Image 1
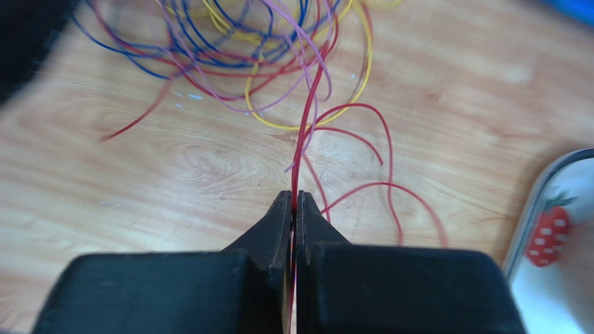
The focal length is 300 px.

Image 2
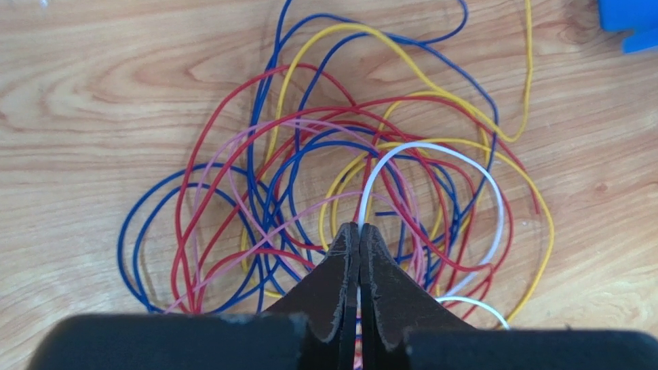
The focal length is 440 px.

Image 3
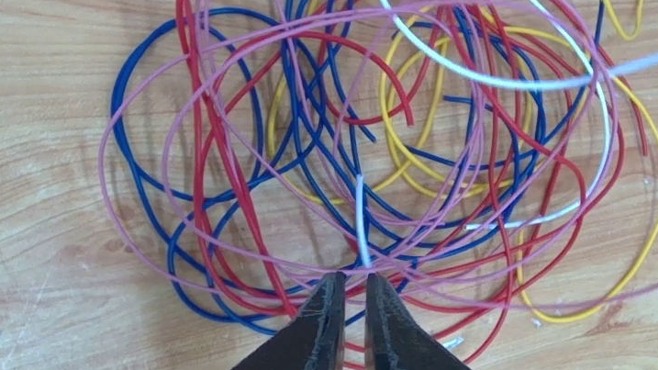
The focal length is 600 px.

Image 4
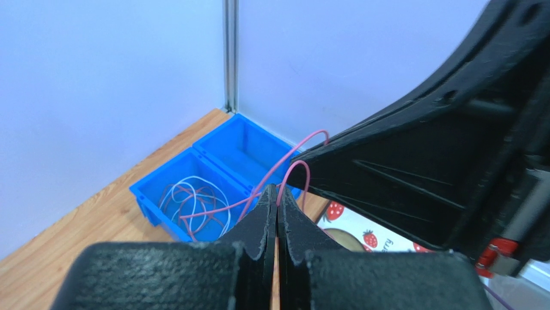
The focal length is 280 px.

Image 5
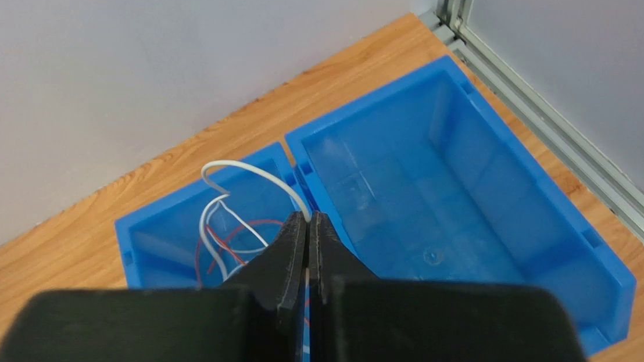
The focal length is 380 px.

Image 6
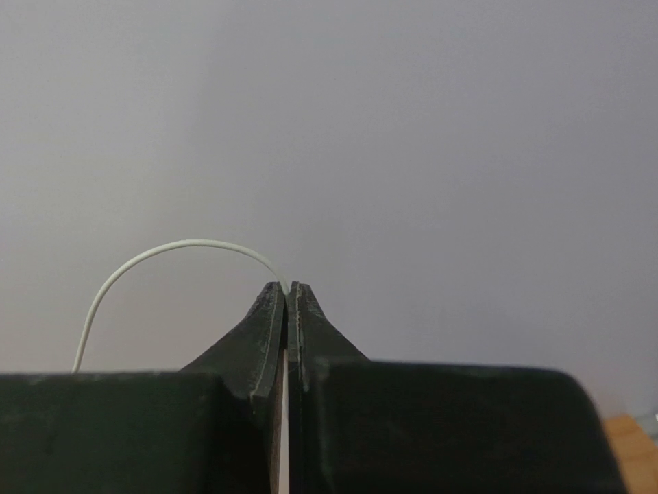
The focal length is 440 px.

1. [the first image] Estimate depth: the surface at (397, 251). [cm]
It's 3.4 cm away.
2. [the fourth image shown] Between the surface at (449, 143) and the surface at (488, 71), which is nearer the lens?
It's the surface at (488, 71).
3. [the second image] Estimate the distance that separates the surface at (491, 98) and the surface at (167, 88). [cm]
Just about 16.4 cm.
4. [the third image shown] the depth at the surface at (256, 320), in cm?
The surface at (256, 320) sits about 20.0 cm away.
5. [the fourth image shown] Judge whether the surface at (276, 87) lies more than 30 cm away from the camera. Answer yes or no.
yes
